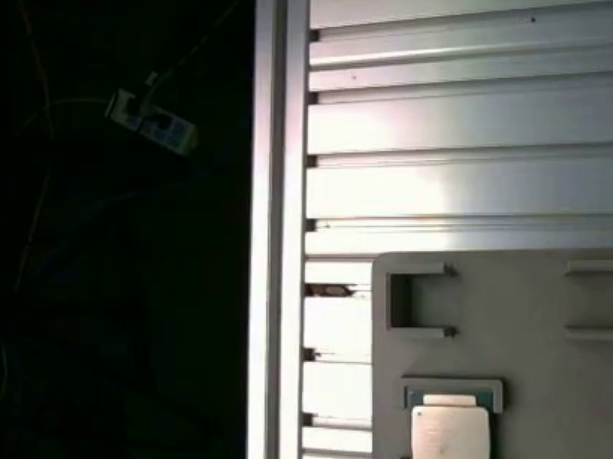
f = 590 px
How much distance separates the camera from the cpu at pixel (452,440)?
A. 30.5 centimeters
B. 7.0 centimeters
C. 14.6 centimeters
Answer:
A.
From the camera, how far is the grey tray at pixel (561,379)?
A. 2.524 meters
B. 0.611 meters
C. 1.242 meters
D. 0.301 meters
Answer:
D.
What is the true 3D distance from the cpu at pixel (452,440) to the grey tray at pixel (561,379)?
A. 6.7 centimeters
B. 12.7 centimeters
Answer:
A.
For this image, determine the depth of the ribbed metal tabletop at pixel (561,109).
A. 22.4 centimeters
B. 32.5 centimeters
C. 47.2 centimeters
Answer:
B.
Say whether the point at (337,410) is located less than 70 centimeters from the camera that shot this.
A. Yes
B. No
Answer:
A.
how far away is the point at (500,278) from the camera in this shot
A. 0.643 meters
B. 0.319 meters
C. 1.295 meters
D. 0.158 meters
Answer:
B.
